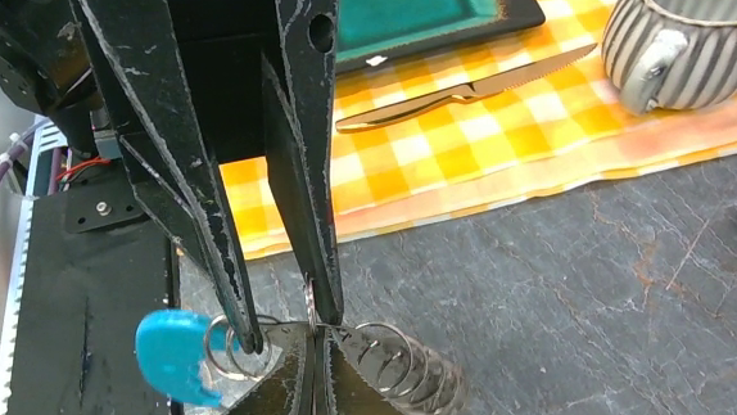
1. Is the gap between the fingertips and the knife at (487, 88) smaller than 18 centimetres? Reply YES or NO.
NO.
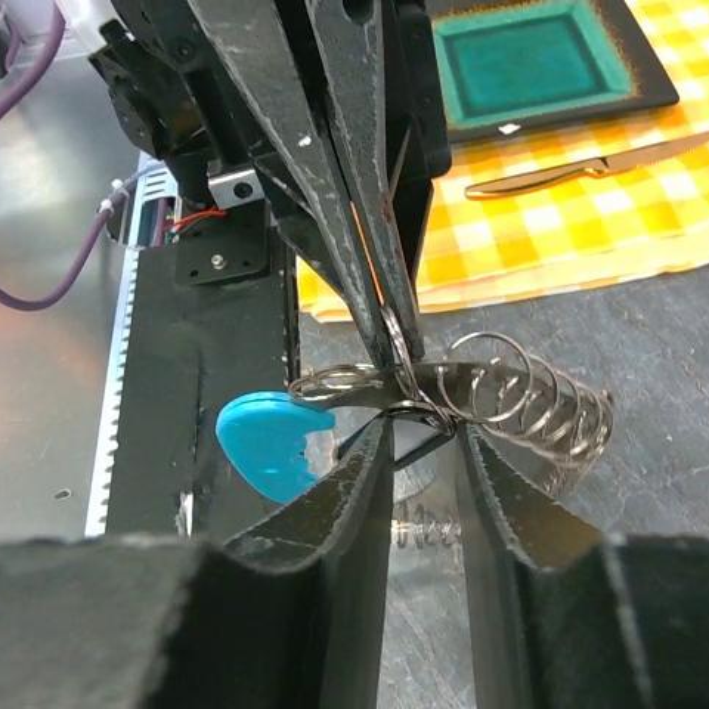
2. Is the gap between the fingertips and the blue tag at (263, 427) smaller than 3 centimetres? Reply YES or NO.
NO.
